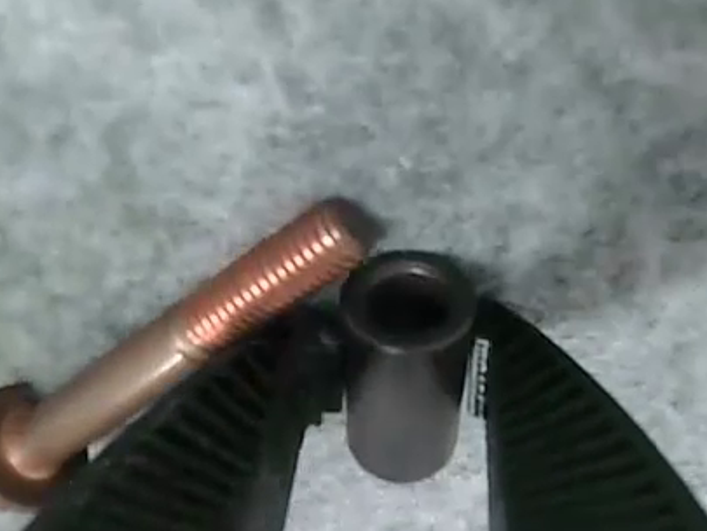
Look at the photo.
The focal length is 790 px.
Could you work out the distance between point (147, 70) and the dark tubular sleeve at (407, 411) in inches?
2 in
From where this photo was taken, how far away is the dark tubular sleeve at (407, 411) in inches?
4 in
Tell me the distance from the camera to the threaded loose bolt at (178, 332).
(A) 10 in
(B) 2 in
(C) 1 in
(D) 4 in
D
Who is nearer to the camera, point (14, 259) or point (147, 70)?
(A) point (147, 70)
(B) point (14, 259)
A
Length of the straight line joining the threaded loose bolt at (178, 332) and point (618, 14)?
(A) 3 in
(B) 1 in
A
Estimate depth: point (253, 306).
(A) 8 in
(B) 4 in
B
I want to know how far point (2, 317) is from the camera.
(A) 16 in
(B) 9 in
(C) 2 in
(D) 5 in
D
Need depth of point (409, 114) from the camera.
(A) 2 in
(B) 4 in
B
